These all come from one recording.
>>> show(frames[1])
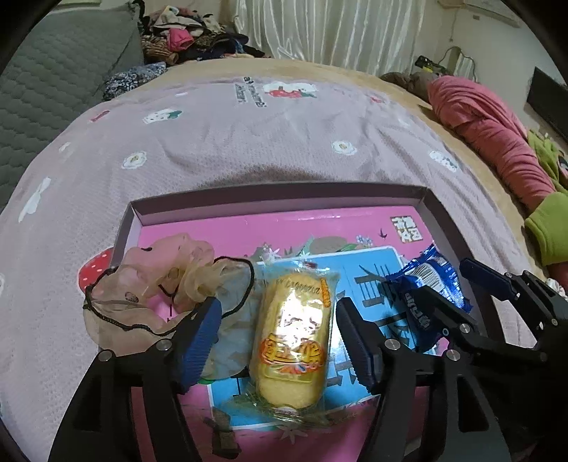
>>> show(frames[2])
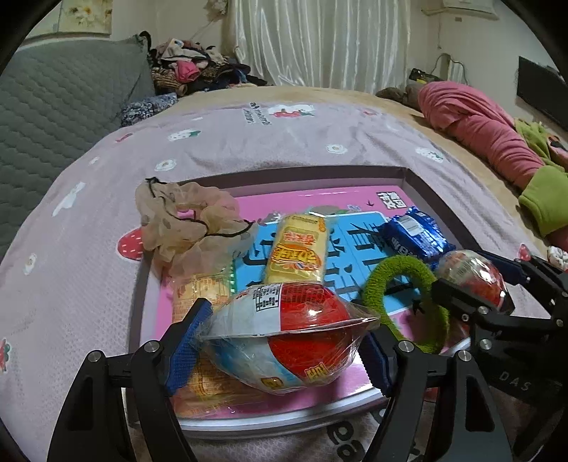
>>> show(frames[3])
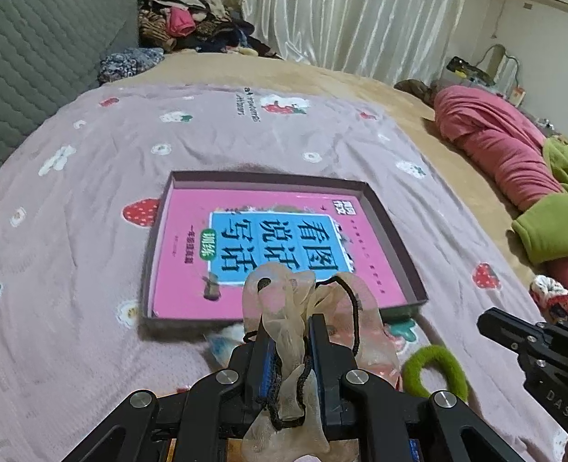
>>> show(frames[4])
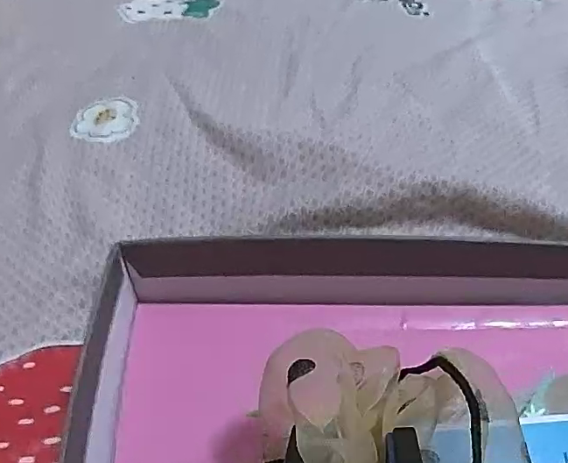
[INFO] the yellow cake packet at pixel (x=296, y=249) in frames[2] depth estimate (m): 0.152
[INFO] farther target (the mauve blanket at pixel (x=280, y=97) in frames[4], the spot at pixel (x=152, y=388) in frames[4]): mauve blanket at pixel (x=280, y=97) in frames[4]
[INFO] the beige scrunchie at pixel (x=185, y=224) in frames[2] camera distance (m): 0.156
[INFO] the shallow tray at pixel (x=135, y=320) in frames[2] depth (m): 0.117
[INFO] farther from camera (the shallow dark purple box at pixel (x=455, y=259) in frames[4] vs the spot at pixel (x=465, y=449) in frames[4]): shallow dark purple box at pixel (x=455, y=259) in frames[4]
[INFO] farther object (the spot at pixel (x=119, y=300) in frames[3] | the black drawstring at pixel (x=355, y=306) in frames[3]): spot at pixel (x=119, y=300) in frames[3]
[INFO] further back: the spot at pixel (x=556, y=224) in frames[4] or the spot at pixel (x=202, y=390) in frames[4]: spot at pixel (x=556, y=224) in frames[4]
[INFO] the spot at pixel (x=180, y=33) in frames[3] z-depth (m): 1.237
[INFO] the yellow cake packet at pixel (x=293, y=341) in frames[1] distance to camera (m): 0.106
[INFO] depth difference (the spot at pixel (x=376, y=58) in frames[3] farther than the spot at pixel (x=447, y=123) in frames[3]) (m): 1.509
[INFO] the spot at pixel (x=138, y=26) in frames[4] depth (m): 0.344
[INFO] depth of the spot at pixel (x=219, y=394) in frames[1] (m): 0.108
